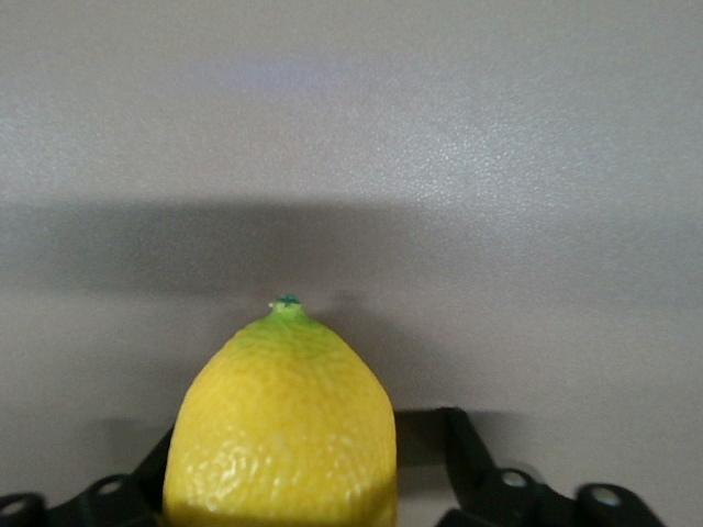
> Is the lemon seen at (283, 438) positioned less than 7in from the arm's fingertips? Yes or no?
yes
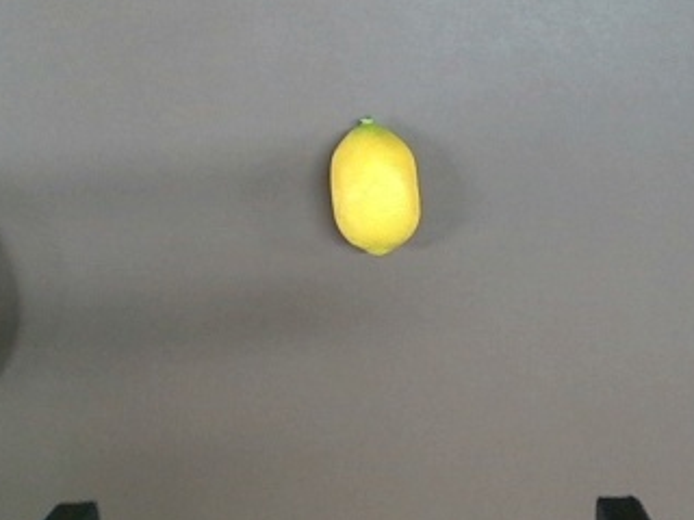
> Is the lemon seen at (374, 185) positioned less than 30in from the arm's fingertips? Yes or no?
yes
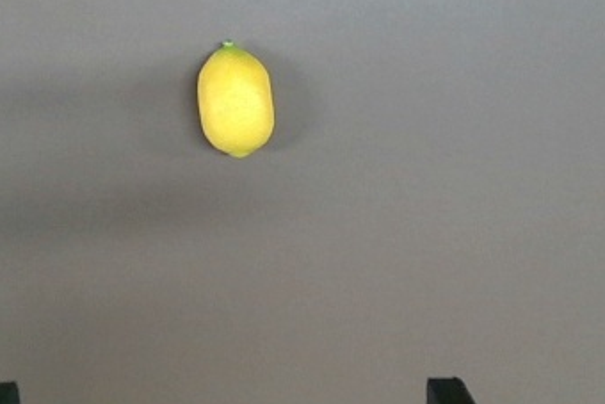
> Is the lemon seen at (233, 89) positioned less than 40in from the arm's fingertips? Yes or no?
yes
